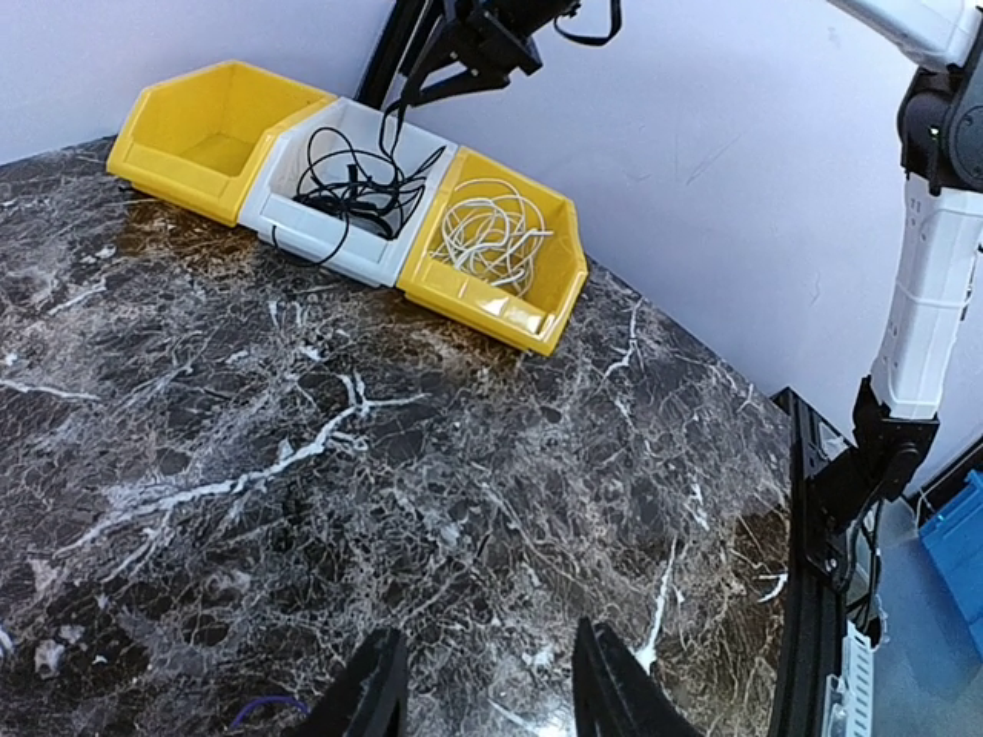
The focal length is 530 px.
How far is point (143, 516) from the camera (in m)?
0.197
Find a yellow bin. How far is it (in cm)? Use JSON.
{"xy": [530, 321], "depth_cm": 36.7}
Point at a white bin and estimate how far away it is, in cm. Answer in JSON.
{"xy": [374, 260], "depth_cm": 34.3}
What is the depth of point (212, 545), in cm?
20.5
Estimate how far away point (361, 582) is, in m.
0.226
